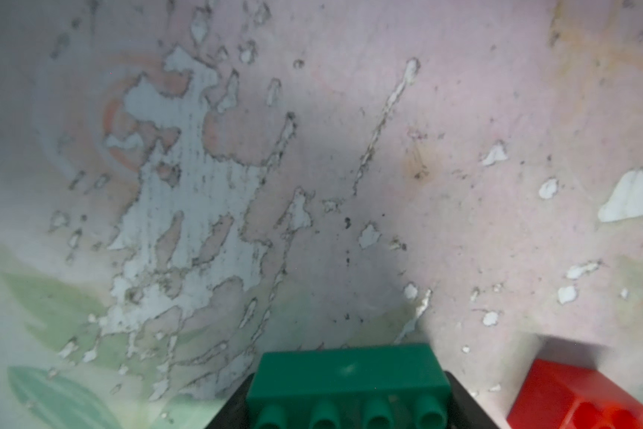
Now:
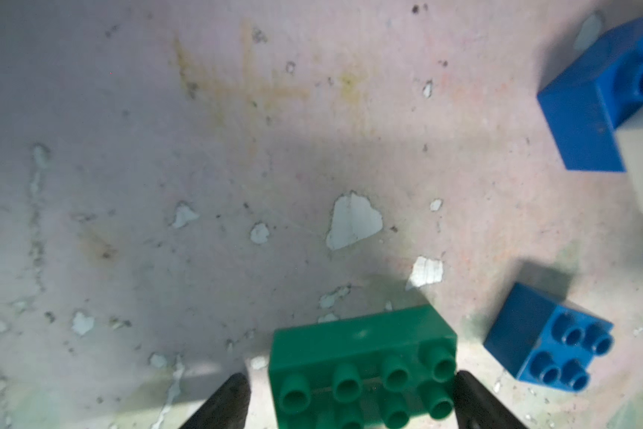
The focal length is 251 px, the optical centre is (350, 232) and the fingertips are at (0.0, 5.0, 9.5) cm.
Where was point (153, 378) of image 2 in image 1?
[398, 308]
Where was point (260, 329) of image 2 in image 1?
[507, 285]
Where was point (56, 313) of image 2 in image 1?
[353, 221]
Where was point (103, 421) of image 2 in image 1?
[340, 338]
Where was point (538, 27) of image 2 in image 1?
out of view
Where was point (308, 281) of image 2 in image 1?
[568, 247]
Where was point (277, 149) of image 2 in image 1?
[598, 110]
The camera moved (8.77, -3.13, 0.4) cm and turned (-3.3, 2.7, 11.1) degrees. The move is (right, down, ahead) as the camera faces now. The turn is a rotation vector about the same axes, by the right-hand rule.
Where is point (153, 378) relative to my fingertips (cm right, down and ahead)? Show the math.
Same point in image 1: (398, 308)
Lens distortion: small
Without the rotation = (398, 308) rotated by (3.3, -2.7, -11.1) degrees = (397, 283)
Shift in x = 397 - 153 = 244 px
Pixels from centre = 397 - 350 = 47 px
Depth = (focal length · move right - pixels from centre · move ahead) / shift = (251 · 8.77 - 47 · 0.4) / 244 = (2201.27 - 18.8) / 244 = 2182.47 / 244 = 8.9 cm
Right of the camera ≈ -7.0 cm
Down from the camera ≈ 4.8 cm
Offset = (right, down, depth) - fingertips = (-7.0, 4.8, 8.9) - (0.0, 5.0, 9.5) = (-7.0, -0.2, -0.6) cm
Would closing now pinch that exact spot? no
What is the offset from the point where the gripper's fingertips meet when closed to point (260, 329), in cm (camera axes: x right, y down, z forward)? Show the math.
Same point in image 1: (507, 285)
Lens distortion: small
Without the rotation = (507, 285) rotated by (3.3, -2.7, -11.1) degrees = (496, 240)
Shift in x = 496 - 260 = 236 px
Pixels from centre = 496 - 350 = 146 px
Depth = (focal length · move right - pixels from centre · move ahead) / shift = (251 · 8.77 - 146 · 0.4) / 236 = (2201.27 - 58.4) / 236 = 2142.87 / 236 = 9.1 cm
Right of the camera ≈ -3.2 cm
Down from the camera ≈ 3.3 cm
Offset = (right, down, depth) - fingertips = (-3.2, 3.3, 9.1) - (0.0, 5.0, 9.5) = (-3.2, -1.7, -0.4) cm
Would closing now pinch that exact spot? no
